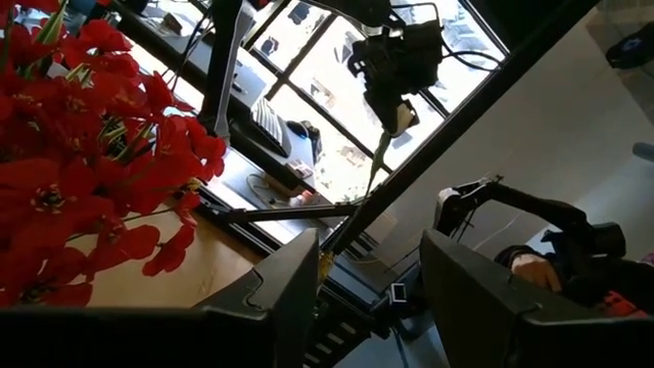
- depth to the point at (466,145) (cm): 307
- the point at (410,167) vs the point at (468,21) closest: point at (410,167)
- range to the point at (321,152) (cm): 346
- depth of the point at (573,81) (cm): 283
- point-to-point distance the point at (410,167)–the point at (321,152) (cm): 282
